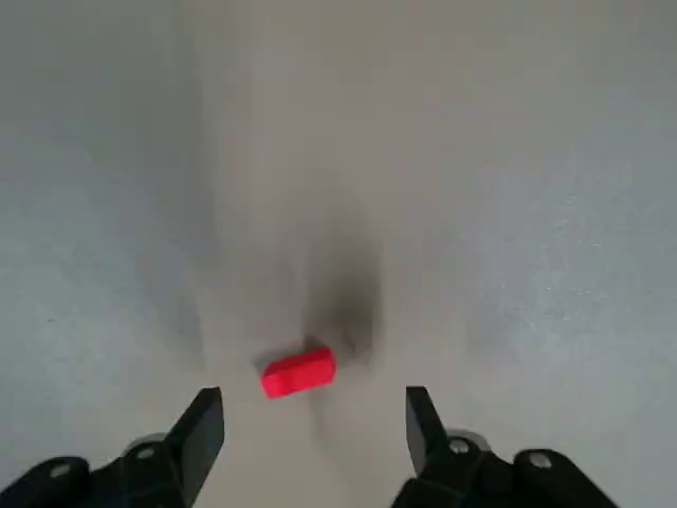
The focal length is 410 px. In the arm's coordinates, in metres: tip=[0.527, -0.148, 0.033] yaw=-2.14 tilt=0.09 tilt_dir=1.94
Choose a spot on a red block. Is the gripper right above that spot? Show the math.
Red block: at (307, 370)
Spot straight below the gripper: (322, 372)
Error right in the picture ≈ -0.007 m
Error up in the picture ≈ 0.002 m
Picture right, in the arm's axes = (cos(yaw), sin(yaw)) = (cos(-2.14), sin(-2.14)) = (-0.539, -0.842)
Picture up, in the arm's axes = (-sin(yaw), cos(yaw)) = (0.842, -0.539)
Move = error right * picture right + error up * picture up = -0.007 * (-0.539, -0.842) + 0.002 * (0.842, -0.539) = (0.005, 0.005) m
New position = tip + move = (0.527, -0.148) + (0.005, 0.005) = (0.532, -0.143) m
Length of the move = sqrt(0.005^2 + 0.005^2) = 0.007 m
Lined up (within 0.02 m)? 0.007 < 0.02, so yes
